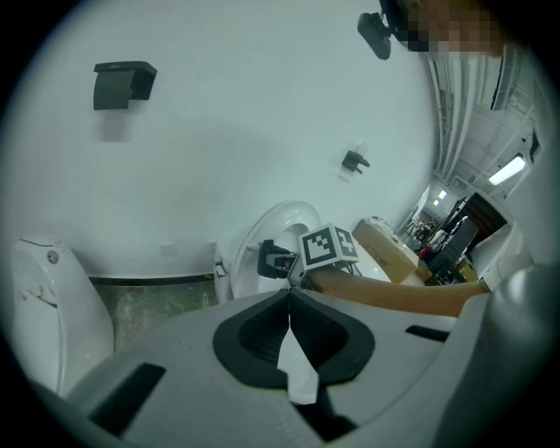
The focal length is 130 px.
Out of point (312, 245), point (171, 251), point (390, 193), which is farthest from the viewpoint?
point (390, 193)

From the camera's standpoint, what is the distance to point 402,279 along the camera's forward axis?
1044mm

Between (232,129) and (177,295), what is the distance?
997 millimetres

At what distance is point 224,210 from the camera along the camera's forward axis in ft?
1.978

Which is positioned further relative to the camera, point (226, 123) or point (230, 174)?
point (230, 174)

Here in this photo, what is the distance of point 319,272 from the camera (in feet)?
0.693

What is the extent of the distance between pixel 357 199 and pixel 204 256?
129.8cm

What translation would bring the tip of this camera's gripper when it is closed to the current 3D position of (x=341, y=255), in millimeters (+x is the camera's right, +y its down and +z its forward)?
(75, -9, 71)

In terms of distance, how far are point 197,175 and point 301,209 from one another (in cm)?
42.3

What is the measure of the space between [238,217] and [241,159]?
0.292 m

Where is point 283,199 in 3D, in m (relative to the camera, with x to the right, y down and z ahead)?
(-0.007, -0.143, 0.732)

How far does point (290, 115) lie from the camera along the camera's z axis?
0.461 m

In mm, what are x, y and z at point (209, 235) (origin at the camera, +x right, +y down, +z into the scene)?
(-396, 61, 645)

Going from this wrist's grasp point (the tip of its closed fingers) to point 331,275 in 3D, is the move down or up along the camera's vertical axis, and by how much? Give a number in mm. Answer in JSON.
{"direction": "down", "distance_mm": 31}

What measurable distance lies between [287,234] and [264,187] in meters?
0.308

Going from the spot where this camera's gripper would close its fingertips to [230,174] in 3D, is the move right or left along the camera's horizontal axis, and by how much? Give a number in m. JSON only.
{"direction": "left", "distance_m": 0.234}

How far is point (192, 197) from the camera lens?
1.609 ft

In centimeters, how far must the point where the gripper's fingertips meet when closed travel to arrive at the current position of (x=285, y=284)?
51.5

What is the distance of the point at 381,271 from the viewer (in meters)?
0.963

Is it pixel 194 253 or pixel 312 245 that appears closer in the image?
pixel 312 245

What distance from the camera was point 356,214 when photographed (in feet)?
4.313

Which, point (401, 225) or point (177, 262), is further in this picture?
point (401, 225)

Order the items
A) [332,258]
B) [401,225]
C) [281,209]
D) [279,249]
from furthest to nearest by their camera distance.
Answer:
1. [401,225]
2. [281,209]
3. [279,249]
4. [332,258]

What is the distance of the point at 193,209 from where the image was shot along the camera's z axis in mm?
524

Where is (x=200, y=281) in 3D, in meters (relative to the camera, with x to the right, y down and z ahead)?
(-0.596, 0.407, 0.811)

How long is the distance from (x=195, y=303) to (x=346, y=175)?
133.0 cm

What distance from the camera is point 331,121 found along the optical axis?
0.548 m
